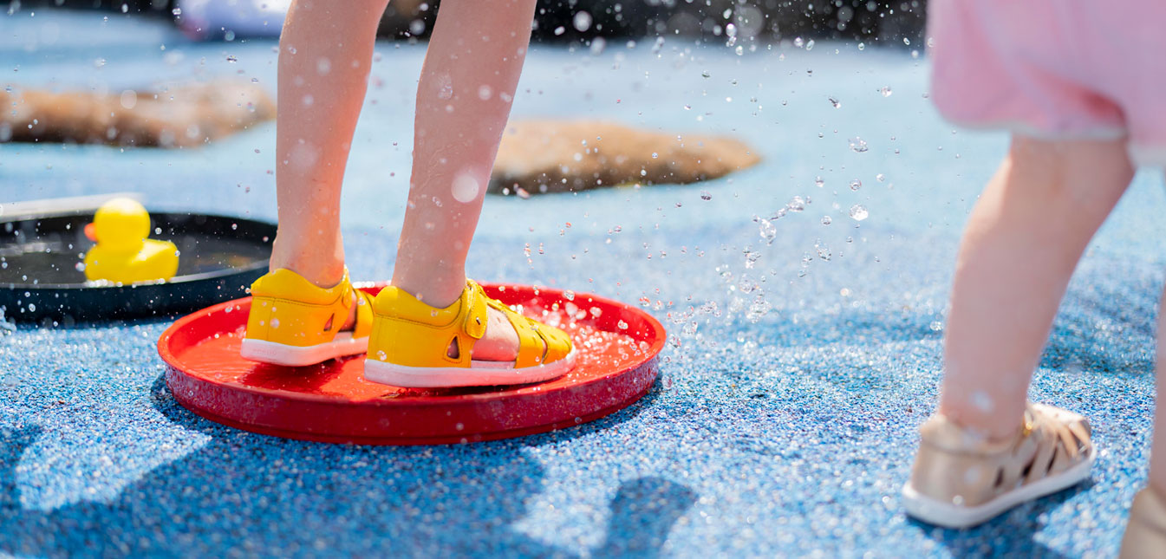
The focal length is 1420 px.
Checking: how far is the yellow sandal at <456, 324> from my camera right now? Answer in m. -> 1.115 metres
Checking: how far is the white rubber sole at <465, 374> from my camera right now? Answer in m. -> 1.132 metres
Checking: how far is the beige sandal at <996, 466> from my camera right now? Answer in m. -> 0.942 metres
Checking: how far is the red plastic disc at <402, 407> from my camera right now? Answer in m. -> 1.085 metres
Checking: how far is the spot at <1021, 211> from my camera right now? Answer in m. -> 0.899 metres
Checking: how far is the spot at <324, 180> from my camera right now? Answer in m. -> 1.152 metres
